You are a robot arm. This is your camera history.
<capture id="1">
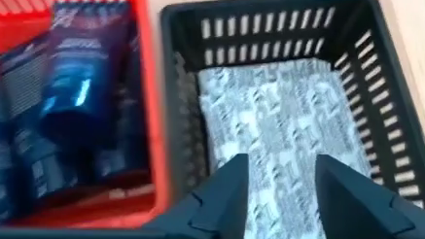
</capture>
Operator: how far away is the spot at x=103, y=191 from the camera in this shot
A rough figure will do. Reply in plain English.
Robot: It's roughly 6in from the lens.
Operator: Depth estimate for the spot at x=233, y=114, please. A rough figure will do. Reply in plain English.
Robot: I'd say 7in.
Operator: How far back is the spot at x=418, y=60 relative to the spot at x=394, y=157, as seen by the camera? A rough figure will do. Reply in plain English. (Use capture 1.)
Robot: Roughly 2in.
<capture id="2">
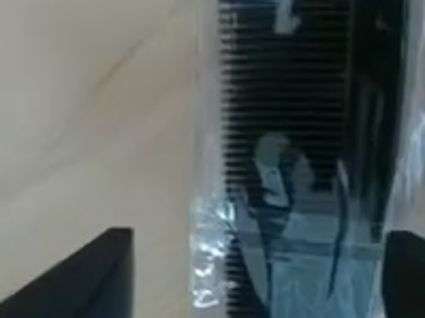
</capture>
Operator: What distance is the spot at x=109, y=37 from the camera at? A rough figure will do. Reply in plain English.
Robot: Roughly 4in.
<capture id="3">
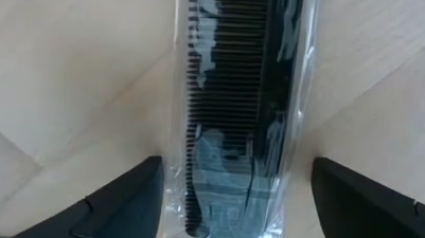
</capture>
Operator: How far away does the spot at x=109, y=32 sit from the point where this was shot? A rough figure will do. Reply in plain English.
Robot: 3in from the camera.
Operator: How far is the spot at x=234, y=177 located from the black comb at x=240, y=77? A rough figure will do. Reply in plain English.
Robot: Straight line: 1in.
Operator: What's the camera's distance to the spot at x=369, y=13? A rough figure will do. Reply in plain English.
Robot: 3in, roughly.
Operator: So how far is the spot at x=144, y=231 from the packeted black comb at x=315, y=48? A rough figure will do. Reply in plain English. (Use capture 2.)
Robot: Estimated: 2in.
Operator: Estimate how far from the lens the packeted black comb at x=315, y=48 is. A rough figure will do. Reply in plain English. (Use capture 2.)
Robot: Its depth is about 4in.
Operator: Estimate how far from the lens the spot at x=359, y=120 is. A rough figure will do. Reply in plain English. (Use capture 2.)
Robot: Looks like 4in.
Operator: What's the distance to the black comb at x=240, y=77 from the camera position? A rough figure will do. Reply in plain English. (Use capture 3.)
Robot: I'd say 3in.
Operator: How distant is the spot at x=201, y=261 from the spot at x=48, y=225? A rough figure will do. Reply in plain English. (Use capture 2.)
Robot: About 1in apart.
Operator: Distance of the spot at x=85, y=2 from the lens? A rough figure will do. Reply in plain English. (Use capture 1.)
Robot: About 8in from the camera.
